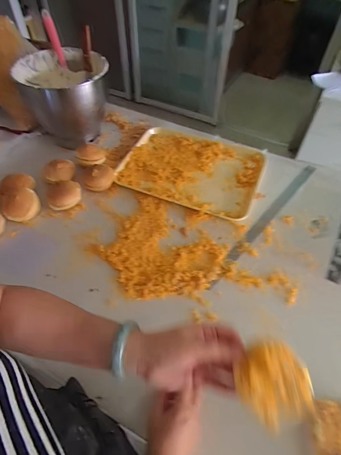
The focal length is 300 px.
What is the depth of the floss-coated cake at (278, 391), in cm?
32.9
